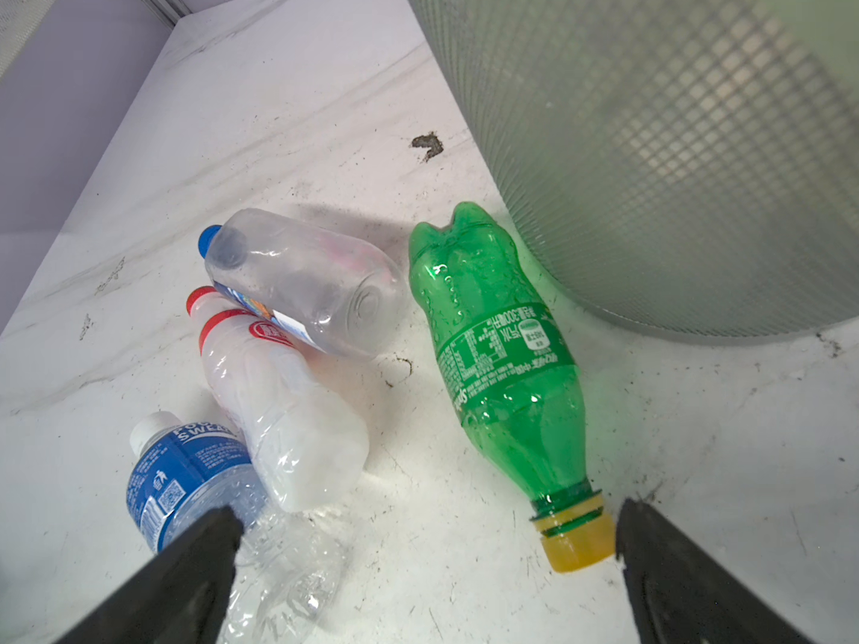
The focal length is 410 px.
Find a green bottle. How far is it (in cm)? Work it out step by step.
Pixel: (504, 369)
Opposite edges: (457, 417), (574, 361)
Span in the image = sqrt((574 - 457)**2 + (417 - 361)**2) = 130 px
Real span ~ 5.5 cm
Depth = focal length * real span / span in the image = 410 * 5.5 / 130 = 17.3 cm
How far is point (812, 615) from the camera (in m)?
0.151
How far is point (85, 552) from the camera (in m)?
0.306
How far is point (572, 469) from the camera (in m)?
0.166
